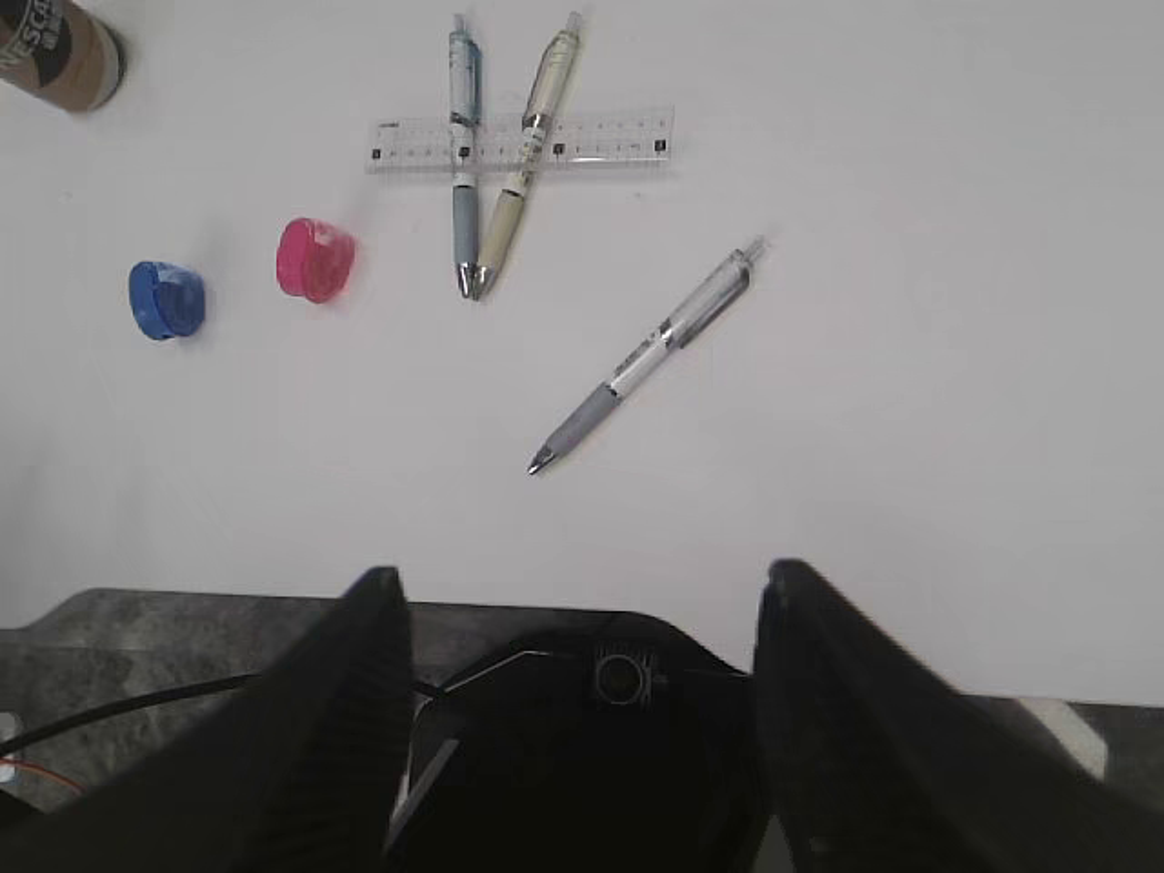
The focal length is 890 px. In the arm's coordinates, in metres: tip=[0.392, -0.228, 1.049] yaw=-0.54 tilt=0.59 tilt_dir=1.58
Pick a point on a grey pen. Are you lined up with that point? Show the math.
Grey pen: pixel (730, 280)
Where the gripper would land: (777, 498)
Offset right in the image ≈ -0.018 m
Offset up in the image ≈ 0.095 m
Image right, in the arm's axes = (cos(yaw), sin(yaw)) = (cos(-0.54), sin(-0.54)) = (0.858, -0.514)
Image up, in the arm's axes = (-sin(yaw), cos(yaw)) = (0.514, 0.858)
Move = offset right · image right + offset up · image up = -0.018 · (0.858, -0.514) + 0.095 · (0.514, 0.858) = (0.033, 0.091) m
New position = tip + move = (0.392, -0.228) + (0.033, 0.091) = (0.425, -0.137) m
Distance to move = √(0.033² + 0.091²) = 0.097 m
Lined up (within 0.02 m)? 0.097 ≥ 0.02, so no
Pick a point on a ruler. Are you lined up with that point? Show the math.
Ruler: pixel (632, 137)
Where the gripper would land: (777, 498)
Offset right in the image ≈ -0.064 m
Offset up in the image ≈ 0.167 m
Image right, in the arm's axes = (cos(yaw), sin(yaw)) = (cos(-0.54), sin(-0.54)) = (0.858, -0.514)
Image up, in the arm's axes = (-sin(yaw), cos(yaw)) = (0.514, 0.858)
Move = offset right · image right + offset up · image up = -0.064 · (0.858, -0.514) + 0.167 · (0.514, 0.858) = (0.031, 0.176) m
New position = tip + move = (0.392, -0.228) + (0.031, 0.176) = (0.423, -0.052) m
Distance to move = √(0.031² + 0.176²) = 0.179 m
Lined up (within 0.02 m)? 0.179 ≥ 0.02, so no
